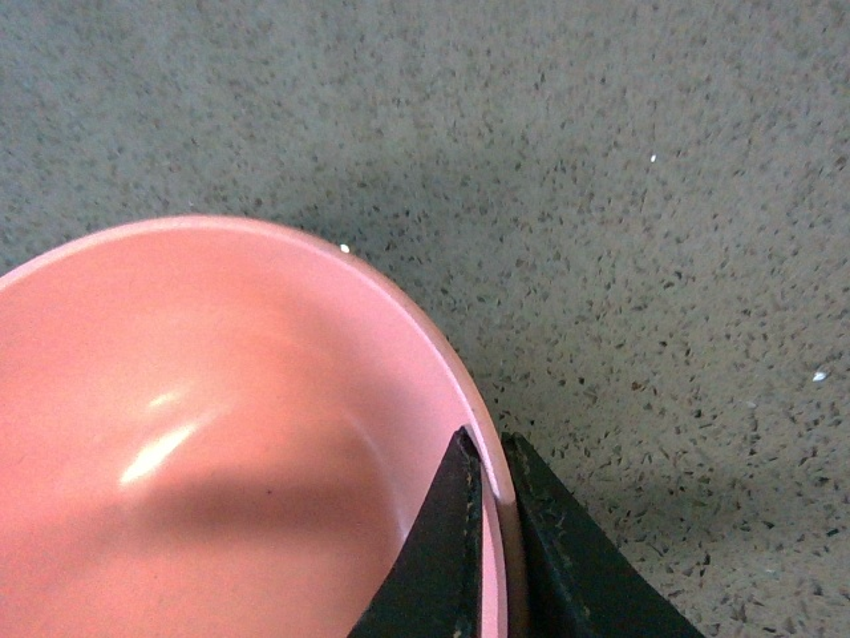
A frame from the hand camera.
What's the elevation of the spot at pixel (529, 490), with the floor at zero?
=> 73 mm
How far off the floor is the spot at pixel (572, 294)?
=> 0 mm
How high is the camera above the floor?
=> 158 mm
